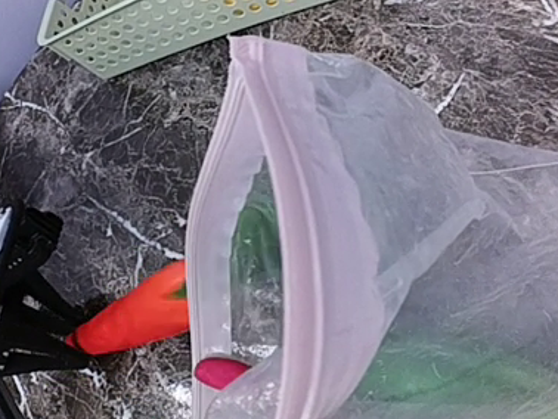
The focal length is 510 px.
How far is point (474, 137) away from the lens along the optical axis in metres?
0.295

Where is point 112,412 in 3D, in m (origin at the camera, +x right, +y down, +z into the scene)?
(-0.117, 0.147, 0.330)

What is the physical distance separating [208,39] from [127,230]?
6.96 inches

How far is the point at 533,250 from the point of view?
0.805 ft

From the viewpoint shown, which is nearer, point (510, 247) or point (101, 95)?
point (510, 247)

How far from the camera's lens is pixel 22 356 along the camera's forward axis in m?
0.310

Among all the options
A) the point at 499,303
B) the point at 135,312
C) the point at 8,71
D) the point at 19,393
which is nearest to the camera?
the point at 499,303

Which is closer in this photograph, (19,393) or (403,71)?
(403,71)

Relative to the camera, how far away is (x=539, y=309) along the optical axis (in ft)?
0.752

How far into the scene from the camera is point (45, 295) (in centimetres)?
32.2

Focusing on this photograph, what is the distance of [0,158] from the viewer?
50.7cm

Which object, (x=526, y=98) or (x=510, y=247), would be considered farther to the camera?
(x=526, y=98)

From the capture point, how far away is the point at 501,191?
0.867 ft

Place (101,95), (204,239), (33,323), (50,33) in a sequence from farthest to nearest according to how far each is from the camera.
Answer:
(101,95), (50,33), (33,323), (204,239)

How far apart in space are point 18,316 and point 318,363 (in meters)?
0.292

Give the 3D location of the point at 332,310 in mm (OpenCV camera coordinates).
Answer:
(9, 16, 80)

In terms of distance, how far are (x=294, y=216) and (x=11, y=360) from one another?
0.312 metres

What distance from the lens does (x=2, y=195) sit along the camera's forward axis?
1.576ft

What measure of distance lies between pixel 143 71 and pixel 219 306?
336 millimetres

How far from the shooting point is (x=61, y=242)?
1.360 feet

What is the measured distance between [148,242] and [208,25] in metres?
0.185

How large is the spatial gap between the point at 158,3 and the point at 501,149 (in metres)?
0.274

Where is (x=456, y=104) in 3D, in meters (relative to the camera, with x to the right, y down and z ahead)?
(0.116, -0.067, 0.309)
